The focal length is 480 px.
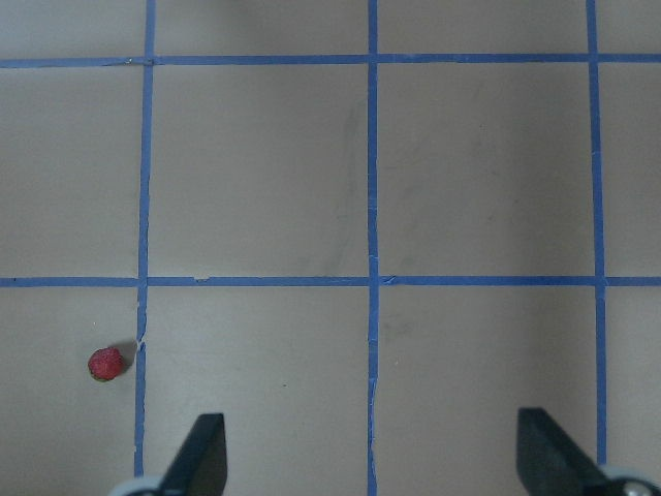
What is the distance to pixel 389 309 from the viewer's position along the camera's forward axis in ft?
1.637

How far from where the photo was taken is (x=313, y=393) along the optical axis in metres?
0.496

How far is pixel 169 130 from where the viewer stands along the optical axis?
510 mm

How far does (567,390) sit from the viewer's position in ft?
1.617

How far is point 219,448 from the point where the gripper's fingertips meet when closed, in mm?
50

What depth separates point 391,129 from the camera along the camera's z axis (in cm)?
50.7

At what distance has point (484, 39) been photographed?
0.510m

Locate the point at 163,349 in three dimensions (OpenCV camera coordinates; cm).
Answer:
(-17.5, 10.4, 50.0)

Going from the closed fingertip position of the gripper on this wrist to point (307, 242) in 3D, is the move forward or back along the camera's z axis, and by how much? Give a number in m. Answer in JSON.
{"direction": "forward", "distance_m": 0.343}

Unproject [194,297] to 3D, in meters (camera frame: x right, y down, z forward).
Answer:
(-0.143, 0.050, 0.502)

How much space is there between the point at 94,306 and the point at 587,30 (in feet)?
1.963

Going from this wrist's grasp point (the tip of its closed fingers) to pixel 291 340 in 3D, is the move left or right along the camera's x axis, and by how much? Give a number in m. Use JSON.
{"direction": "left", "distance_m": 0.054}

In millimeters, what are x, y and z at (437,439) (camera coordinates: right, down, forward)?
(108, 195, 493)

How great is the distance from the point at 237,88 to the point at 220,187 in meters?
0.108

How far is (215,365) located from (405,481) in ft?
0.751

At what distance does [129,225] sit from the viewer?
19.91 inches

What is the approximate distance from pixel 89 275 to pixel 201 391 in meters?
0.170

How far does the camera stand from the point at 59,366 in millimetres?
500

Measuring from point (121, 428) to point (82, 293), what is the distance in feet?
0.478

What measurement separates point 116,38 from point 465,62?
376mm

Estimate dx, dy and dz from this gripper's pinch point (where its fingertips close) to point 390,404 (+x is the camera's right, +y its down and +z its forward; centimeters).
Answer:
(4.9, 10.2, 33.4)

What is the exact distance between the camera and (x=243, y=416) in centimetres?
49.6
